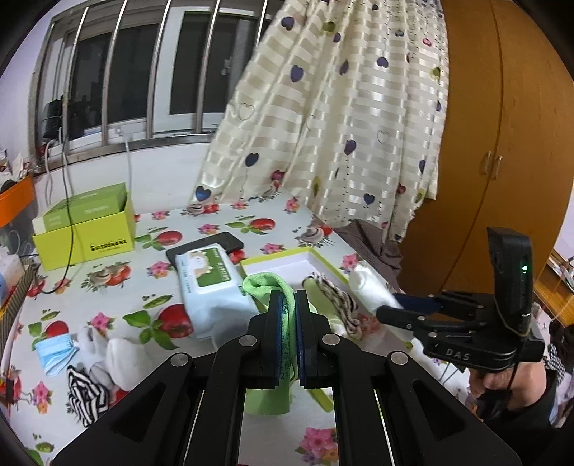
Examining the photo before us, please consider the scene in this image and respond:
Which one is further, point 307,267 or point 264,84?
point 264,84

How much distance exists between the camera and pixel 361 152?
0.756 metres

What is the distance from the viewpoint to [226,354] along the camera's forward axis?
0.231 feet

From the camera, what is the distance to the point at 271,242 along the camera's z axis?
511 millimetres

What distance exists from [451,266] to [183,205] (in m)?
1.104

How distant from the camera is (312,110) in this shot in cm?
55.1

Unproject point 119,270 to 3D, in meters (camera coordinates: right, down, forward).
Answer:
(-0.334, 0.059, 0.350)

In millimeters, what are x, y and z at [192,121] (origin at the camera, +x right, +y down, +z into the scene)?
(-278, -356, 549)

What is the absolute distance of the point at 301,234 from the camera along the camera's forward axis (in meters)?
0.544

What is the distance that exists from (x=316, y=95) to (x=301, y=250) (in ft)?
1.453

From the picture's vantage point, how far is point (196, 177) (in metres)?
0.579

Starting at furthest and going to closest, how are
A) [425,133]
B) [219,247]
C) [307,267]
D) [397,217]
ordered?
1. [397,217]
2. [425,133]
3. [307,267]
4. [219,247]

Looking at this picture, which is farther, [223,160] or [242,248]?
[223,160]

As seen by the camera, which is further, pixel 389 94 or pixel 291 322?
pixel 389 94

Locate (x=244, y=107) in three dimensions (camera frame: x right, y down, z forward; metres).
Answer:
(-0.110, -0.361, 0.512)

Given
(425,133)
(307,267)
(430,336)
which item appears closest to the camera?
(430,336)

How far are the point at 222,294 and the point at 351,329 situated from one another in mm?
169

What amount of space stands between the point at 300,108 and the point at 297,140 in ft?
0.337

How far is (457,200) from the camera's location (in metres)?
0.740

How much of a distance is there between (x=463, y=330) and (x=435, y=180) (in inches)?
36.50

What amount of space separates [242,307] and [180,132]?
1.809 feet

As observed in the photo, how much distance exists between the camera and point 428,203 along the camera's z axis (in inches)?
33.98

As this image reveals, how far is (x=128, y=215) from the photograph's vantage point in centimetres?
40.4
